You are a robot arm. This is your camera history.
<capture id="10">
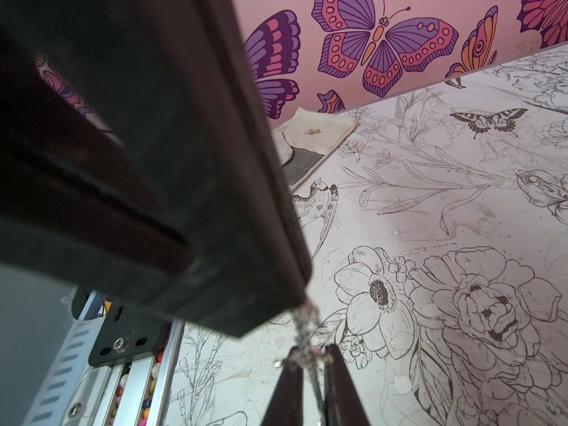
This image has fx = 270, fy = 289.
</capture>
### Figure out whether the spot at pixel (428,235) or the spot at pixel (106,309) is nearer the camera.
The spot at pixel (428,235)

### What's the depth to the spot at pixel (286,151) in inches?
16.5 inches

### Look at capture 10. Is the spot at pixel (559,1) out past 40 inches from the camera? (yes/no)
No

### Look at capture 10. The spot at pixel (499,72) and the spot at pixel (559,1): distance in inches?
8.4 inches

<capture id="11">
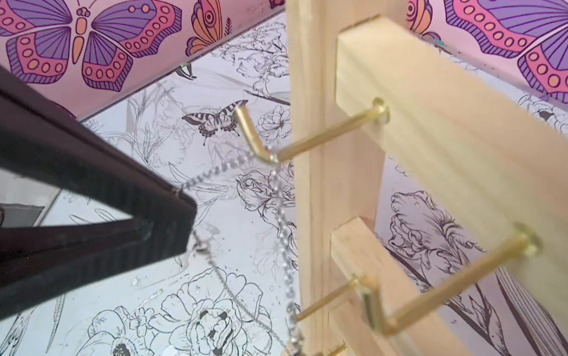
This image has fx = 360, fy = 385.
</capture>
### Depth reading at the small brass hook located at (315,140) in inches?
3.8 inches

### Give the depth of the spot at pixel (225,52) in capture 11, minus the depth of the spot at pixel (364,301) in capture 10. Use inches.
14.0 inches

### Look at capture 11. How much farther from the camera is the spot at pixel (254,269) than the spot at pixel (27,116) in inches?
10.5 inches

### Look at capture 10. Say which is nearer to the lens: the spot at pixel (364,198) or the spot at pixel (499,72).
The spot at pixel (364,198)

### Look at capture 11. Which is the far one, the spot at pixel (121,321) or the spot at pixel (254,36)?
The spot at pixel (254,36)

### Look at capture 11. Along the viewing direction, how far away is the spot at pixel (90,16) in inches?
21.3 inches

